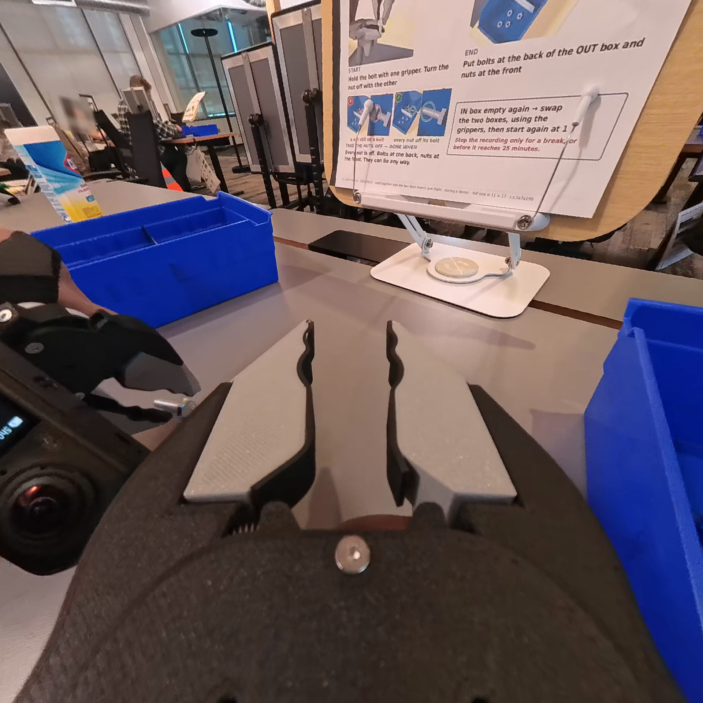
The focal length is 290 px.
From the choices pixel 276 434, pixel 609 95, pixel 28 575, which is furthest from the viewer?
pixel 609 95

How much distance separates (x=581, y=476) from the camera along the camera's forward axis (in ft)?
0.688

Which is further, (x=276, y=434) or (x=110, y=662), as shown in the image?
(x=276, y=434)

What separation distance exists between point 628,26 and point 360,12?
0.231 m

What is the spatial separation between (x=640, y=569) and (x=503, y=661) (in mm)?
130

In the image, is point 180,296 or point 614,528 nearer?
point 614,528

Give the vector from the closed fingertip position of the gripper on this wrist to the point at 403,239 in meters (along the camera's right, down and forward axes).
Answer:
(0.101, -0.202, 0.418)

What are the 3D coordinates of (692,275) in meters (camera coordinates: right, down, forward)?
(2.080, -0.466, 1.799)

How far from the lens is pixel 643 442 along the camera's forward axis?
133mm

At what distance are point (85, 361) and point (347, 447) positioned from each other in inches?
6.92

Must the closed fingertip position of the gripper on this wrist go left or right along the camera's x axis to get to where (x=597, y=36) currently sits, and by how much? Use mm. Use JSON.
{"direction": "right", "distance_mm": 171}

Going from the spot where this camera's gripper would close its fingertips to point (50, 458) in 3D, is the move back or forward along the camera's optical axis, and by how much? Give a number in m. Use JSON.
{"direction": "back", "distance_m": 0.060}

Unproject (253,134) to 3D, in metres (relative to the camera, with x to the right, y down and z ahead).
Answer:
(-0.318, -0.707, 0.960)

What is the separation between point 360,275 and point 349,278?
2.0 centimetres

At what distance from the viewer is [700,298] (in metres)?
0.358

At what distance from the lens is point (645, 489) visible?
0.123 meters

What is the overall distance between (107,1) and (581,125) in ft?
27.803

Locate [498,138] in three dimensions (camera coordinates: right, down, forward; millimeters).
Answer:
(130, -188, 261)

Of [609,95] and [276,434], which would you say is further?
[609,95]

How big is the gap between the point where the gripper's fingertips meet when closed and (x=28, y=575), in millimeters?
260

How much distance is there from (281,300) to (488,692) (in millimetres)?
423

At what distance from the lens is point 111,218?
18.00 inches

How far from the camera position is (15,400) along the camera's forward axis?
0.091 meters

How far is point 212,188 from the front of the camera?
3885 millimetres

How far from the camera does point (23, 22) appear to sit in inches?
176.78

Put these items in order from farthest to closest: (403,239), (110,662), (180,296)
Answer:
(403,239), (180,296), (110,662)

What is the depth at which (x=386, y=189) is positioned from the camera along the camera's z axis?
341mm
